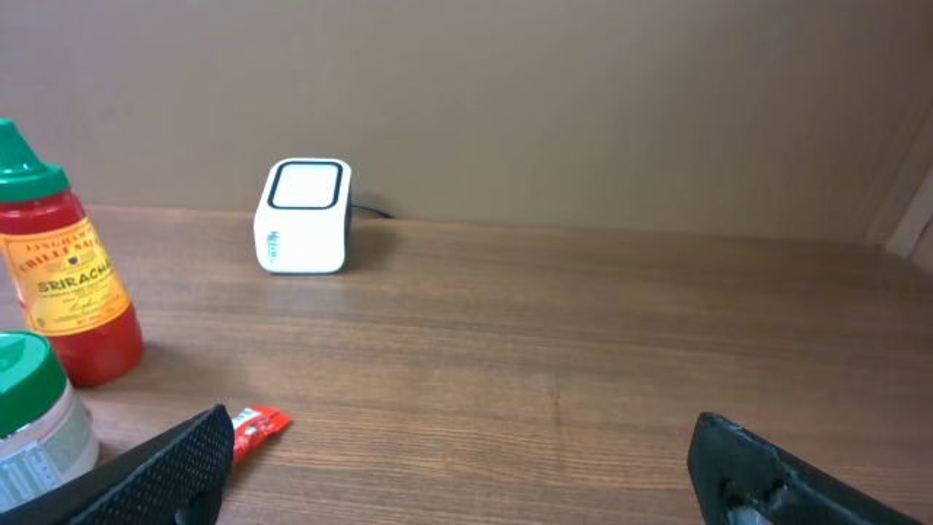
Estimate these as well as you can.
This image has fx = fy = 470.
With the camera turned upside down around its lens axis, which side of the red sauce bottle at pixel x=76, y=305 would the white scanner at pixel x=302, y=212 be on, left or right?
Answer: Left
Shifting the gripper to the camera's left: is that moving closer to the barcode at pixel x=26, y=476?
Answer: Yes
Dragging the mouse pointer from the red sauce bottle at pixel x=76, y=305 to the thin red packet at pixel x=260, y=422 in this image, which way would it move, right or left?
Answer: Right
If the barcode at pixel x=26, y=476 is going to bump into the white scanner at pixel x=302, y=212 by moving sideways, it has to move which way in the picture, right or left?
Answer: Right
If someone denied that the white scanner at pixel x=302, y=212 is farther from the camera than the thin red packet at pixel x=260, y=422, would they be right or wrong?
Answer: Wrong
